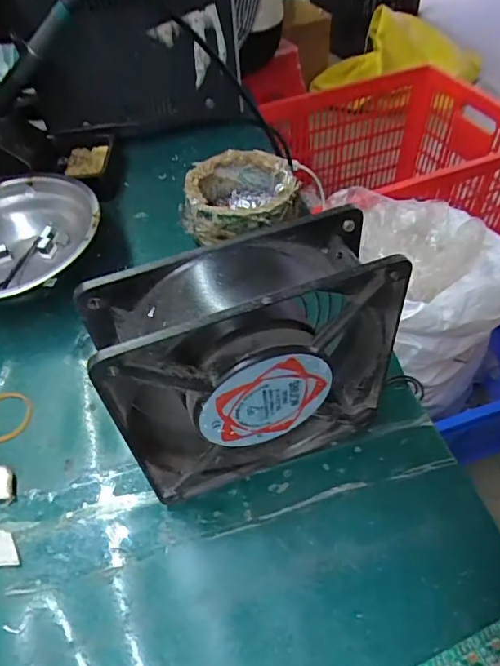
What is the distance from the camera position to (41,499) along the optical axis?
244 millimetres

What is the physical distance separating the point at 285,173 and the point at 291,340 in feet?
0.69

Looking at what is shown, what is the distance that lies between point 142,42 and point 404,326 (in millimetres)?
472

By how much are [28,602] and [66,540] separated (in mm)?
29

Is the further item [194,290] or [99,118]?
[99,118]

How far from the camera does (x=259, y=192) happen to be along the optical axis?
394 mm

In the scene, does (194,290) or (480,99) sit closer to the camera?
(194,290)

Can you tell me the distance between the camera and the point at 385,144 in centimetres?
151.2

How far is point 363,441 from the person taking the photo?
252 mm

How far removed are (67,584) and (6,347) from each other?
0.17 m

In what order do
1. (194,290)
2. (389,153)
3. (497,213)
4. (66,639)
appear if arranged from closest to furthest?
(194,290) < (66,639) < (497,213) < (389,153)

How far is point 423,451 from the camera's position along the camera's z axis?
0.815ft

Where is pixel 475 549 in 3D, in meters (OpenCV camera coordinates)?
(0.104, 0.100, 0.217)

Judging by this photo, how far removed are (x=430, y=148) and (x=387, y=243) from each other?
0.90 m

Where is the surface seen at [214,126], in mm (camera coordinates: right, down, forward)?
(-35, -205, 469)

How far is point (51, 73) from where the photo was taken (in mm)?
409

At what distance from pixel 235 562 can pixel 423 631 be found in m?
0.09

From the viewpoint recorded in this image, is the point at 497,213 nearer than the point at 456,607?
No

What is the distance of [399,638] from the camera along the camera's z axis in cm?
19.7

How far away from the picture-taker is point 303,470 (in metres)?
0.24

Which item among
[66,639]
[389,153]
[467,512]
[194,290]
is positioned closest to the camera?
[194,290]

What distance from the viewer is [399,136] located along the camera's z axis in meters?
1.50

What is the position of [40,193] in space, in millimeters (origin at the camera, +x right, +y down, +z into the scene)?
(-162, -108, 363)
